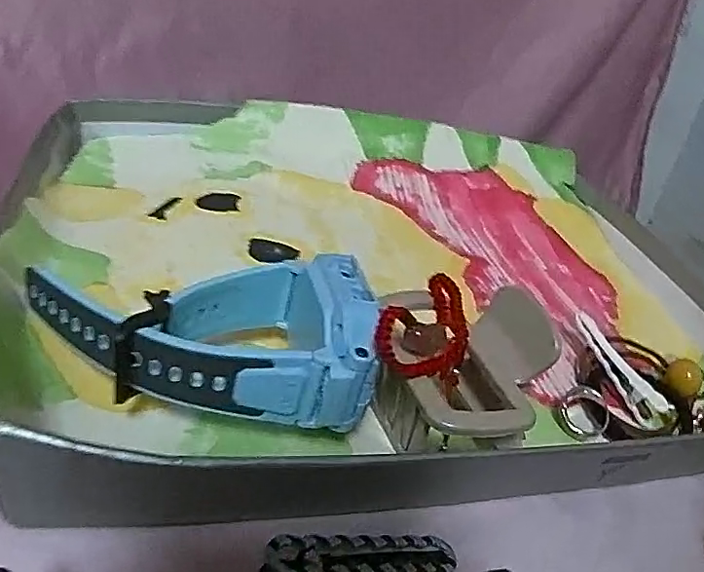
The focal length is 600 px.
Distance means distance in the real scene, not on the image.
So how far is point (554, 547) from point (70, 448)? Tell me briefly. -> About 5.7 in apart.
So how far is point (237, 22) from point (535, 207)? Tell me briefly. -> About 25.6 in apart.
So how far is point (454, 481) from point (243, 6)? Tell me briefly. -> About 34.0 in apart.
Order point (237, 22) and point (70, 448) by distance to the camera: which is closest? Answer in a sentence. -> Point (70, 448) sits closer.
Which sits closer to the camera, point (270, 368) or point (243, 6), in this frame? Answer in a sentence. -> Point (270, 368) is the nearer one.
Tell me the distance between the camera and point (554, 547). Tell me briefly. -> Around 6.6 in.
Out of point (454, 481) and point (535, 207), which one is the farther away? Answer in a sentence. -> That's point (535, 207).
